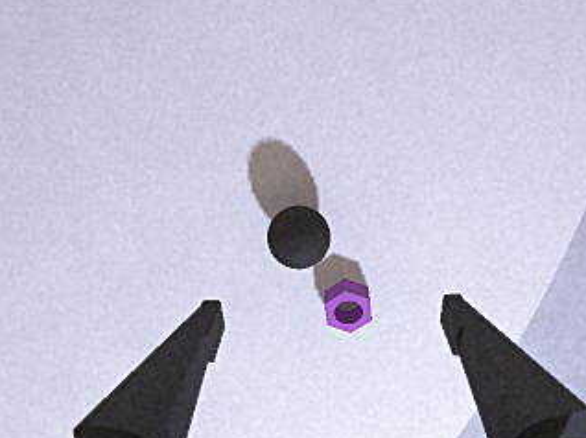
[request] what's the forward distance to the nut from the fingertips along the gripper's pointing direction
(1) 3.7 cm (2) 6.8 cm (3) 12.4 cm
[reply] (3)
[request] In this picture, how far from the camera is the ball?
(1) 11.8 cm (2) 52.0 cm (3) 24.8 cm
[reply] (3)
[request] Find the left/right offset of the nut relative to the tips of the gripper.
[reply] 1.7 cm to the right.
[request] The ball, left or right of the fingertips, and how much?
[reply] 1.8 cm to the left.
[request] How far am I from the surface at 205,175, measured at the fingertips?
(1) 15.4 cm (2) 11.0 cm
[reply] (1)
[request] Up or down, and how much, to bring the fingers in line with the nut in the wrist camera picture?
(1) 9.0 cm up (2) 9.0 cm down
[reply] (2)
